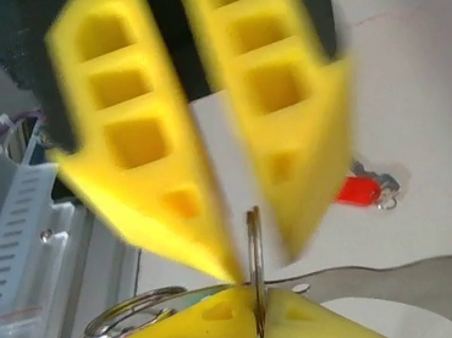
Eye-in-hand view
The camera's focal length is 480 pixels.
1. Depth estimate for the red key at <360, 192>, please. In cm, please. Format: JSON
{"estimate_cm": 33.1}
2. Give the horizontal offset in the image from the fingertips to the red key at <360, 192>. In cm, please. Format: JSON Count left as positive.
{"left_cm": -7.0}
